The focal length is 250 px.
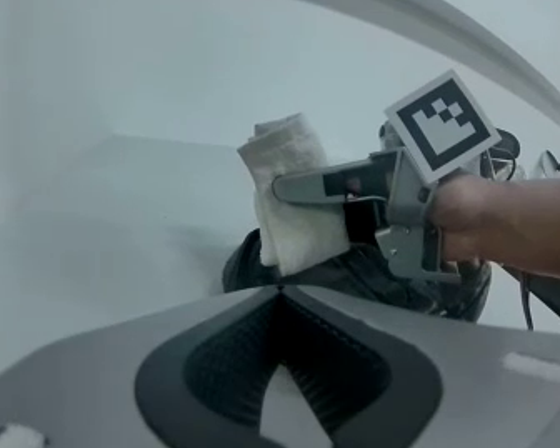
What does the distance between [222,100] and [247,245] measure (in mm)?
670

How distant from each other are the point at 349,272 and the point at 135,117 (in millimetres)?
859

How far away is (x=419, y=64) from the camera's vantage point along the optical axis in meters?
0.871

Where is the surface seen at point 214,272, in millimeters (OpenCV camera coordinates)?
(-96, 73, 372)

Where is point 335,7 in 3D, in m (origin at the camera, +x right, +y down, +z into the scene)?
(0.206, -0.778, 0.689)

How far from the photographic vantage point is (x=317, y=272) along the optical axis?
0.333 meters

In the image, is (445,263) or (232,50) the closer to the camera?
(445,263)

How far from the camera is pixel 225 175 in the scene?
668mm

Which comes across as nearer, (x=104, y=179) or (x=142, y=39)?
(x=104, y=179)

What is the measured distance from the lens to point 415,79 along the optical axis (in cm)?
90.8

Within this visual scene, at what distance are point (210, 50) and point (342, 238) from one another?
0.801m

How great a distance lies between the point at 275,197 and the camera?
0.252 metres

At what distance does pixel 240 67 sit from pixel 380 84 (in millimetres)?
584

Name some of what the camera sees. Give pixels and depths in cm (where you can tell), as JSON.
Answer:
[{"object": "backpack", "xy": [412, 283]}, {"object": "cloth", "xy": [300, 233], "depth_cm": 25.3}]

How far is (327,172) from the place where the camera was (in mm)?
206

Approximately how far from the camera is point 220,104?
81.3cm

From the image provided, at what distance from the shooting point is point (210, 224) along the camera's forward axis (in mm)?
470

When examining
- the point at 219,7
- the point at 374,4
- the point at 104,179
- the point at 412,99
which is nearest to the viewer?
the point at 412,99
